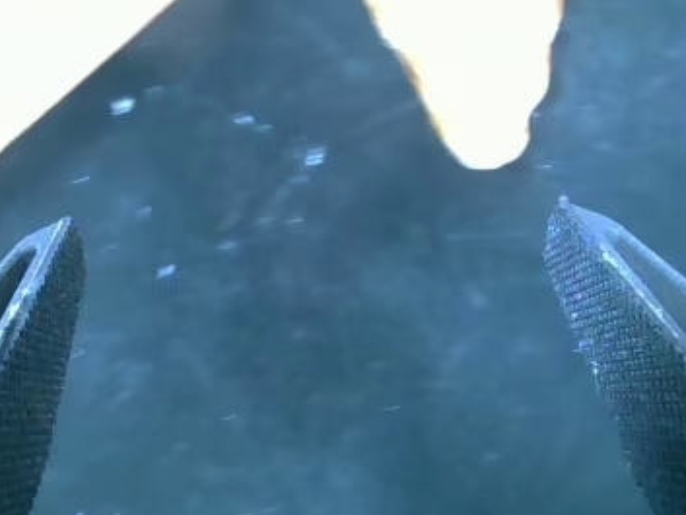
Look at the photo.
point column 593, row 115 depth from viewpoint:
0.280 metres.
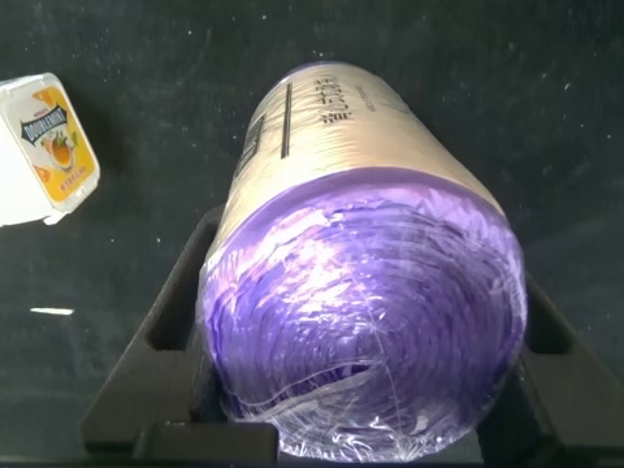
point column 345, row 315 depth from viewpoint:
0.067 metres.
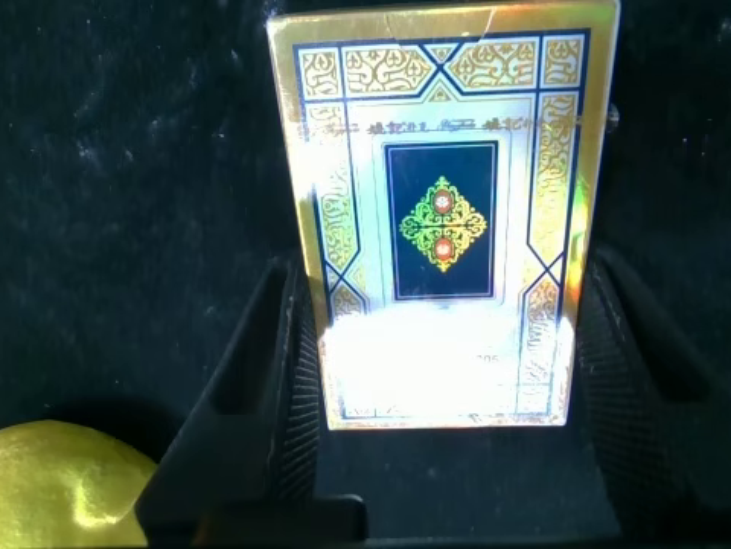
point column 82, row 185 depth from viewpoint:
0.117 metres.
